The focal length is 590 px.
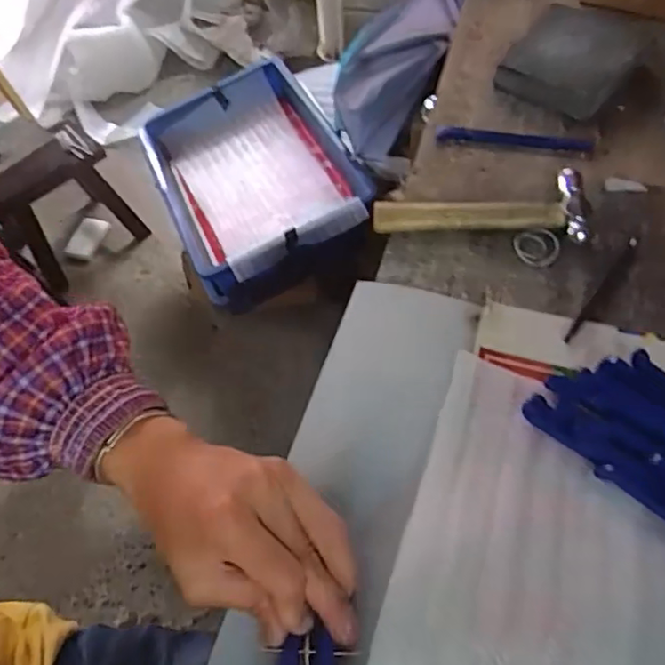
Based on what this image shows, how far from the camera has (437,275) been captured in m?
0.424

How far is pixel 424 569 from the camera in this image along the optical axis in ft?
0.959

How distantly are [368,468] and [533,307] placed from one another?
16.2 centimetres

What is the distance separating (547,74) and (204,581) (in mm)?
455

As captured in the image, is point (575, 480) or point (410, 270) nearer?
point (575, 480)

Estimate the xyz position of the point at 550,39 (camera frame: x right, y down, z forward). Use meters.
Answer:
(0.189, -0.253, 0.511)

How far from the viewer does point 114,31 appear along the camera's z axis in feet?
4.764

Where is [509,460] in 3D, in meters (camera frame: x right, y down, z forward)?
(0.101, 0.073, 0.337)

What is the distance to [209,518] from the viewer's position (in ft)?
0.868

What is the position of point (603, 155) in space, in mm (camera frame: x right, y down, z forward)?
(213, -139, 465)

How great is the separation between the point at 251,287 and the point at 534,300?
0.590 m

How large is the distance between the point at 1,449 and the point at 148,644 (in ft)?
0.582

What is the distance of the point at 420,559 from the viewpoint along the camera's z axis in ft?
0.969

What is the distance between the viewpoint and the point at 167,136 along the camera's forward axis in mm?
1074

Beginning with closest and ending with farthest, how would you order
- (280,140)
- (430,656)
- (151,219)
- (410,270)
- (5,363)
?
(430,656), (5,363), (410,270), (280,140), (151,219)

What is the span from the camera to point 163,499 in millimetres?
292

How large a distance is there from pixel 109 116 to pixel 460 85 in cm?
121.5

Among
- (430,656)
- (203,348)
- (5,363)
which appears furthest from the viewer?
(203,348)

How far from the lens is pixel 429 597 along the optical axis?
0.933 ft

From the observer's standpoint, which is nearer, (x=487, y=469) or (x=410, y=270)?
(x=487, y=469)

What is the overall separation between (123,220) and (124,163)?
7.89 inches

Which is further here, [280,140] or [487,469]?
[280,140]

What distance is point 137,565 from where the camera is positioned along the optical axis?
925 mm
